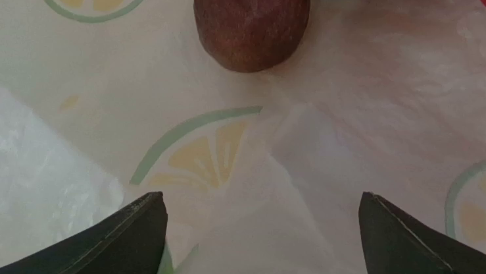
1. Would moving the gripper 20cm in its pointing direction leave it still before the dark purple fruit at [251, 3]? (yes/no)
No.
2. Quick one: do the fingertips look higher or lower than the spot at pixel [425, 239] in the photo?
Higher.
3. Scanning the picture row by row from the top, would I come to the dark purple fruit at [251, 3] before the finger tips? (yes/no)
Yes.
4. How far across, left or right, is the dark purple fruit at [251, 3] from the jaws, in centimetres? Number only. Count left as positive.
+0.4
